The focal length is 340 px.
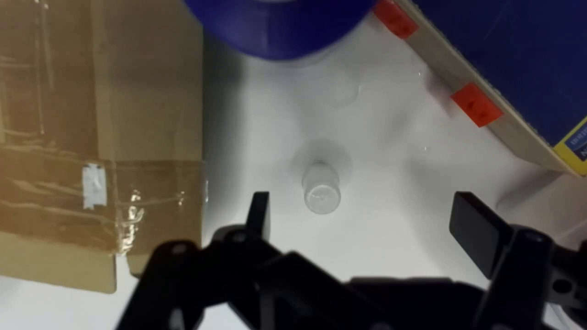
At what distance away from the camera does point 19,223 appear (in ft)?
0.571

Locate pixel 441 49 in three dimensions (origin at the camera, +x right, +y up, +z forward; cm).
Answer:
(7.5, 6.0, 17.4)

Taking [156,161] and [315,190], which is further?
[315,190]

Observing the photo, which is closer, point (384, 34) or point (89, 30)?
point (89, 30)

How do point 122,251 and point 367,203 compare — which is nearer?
point 122,251

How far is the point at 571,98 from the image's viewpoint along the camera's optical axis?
0.555 ft

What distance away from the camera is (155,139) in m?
0.156

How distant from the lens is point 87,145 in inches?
6.06

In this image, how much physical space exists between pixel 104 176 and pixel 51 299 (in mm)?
158

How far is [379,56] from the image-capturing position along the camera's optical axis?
0.202 metres

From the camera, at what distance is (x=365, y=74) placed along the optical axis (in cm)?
20.5

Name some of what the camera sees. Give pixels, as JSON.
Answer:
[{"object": "clear lid", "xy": [322, 187]}]

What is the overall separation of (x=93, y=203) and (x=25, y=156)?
0.038 m

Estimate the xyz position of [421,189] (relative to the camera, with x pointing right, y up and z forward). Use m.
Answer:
(0.083, -0.015, 0.223)

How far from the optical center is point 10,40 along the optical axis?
14.4cm

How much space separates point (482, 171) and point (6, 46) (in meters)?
0.262

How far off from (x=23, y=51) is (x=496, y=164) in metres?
0.262

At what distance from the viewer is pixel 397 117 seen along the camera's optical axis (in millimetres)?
211
